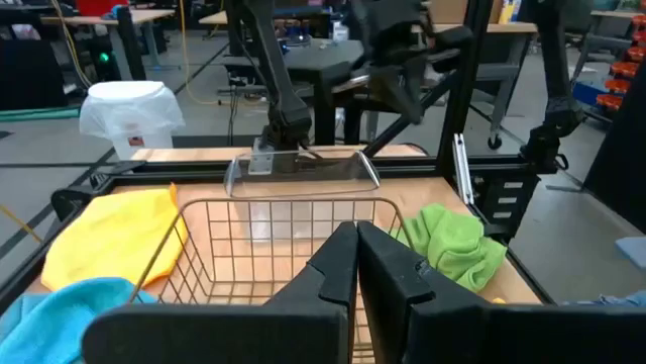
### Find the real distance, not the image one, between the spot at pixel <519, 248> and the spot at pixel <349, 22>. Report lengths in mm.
1748 mm or so.

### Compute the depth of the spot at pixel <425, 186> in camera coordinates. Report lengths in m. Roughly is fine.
I'd estimate 0.72 m.

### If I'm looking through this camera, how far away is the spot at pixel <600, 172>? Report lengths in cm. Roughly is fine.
Around 213 cm.

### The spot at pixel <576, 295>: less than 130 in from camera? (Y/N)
Y

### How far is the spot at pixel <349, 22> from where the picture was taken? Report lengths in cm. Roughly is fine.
Close to 45 cm.

